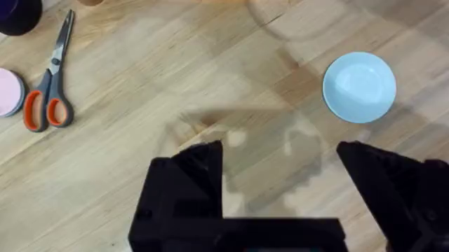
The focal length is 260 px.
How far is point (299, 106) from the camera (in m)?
0.42
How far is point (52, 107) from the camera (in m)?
0.42
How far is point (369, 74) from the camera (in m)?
0.41
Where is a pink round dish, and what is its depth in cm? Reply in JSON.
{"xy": [10, 91], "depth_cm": 41.8}
